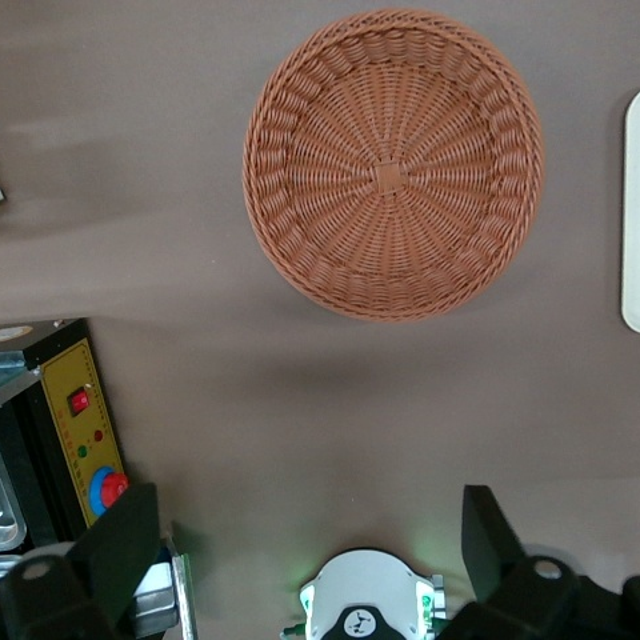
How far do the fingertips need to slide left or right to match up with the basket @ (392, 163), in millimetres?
56mm right to line up with the basket @ (392, 163).

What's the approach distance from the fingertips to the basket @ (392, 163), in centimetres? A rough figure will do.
Something like 41cm.

